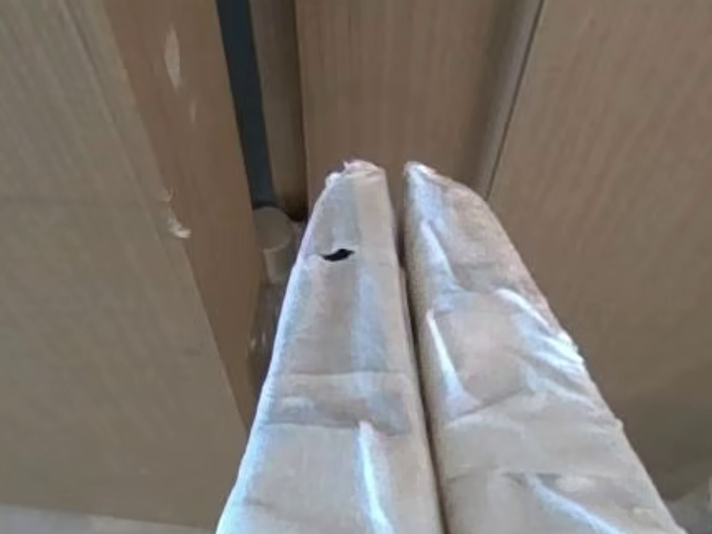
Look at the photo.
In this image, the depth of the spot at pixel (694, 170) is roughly 12.4 in.
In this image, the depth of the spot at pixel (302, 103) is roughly 12.5 in.
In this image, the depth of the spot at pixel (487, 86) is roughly 11.6 in.
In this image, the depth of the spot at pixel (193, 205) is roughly 10.7 in.
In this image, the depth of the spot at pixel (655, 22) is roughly 9.9 in.
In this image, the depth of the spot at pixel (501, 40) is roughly 10.8 in.
